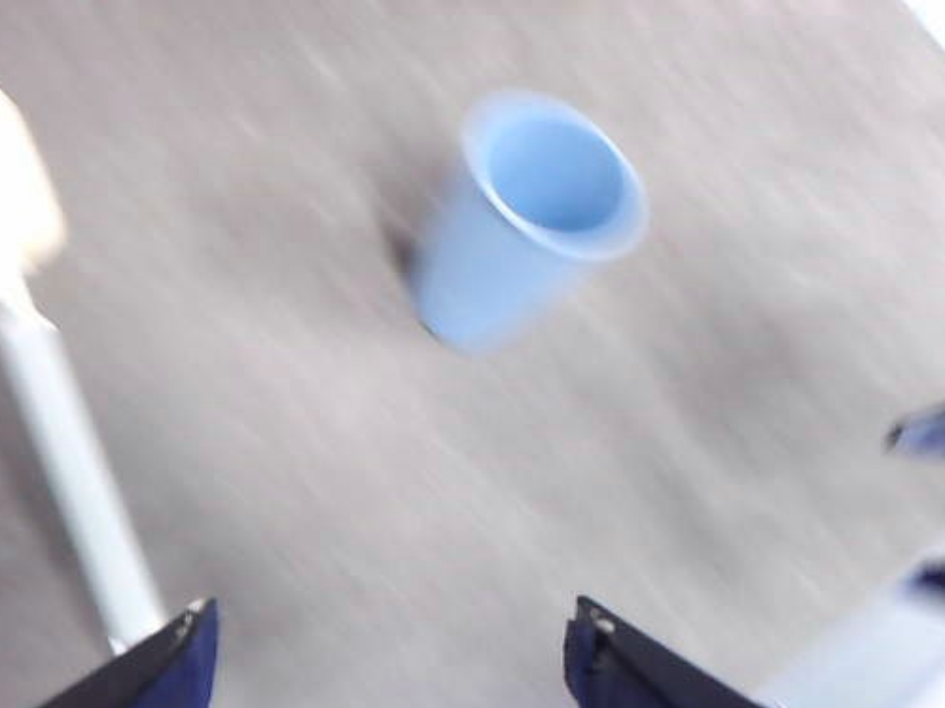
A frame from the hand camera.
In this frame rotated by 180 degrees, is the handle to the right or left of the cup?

right

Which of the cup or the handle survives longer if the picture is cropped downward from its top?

the handle

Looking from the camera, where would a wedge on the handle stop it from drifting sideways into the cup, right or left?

right

